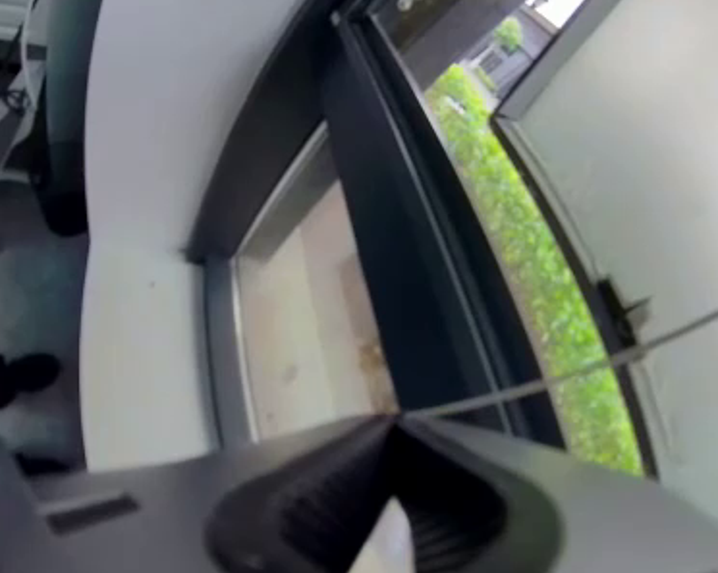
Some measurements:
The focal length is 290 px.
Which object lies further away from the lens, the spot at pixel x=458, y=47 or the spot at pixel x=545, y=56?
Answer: The spot at pixel x=458, y=47
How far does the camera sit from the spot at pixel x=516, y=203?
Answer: 119.1 centimeters
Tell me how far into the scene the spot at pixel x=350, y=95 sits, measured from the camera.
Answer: 24.8 centimeters
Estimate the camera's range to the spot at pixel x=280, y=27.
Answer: 31.8 centimeters
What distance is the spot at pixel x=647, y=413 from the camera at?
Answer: 25.5 centimeters
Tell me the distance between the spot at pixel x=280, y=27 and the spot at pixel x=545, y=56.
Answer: 39.7 centimeters
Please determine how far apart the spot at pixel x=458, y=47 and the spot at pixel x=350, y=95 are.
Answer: 32.2 centimeters
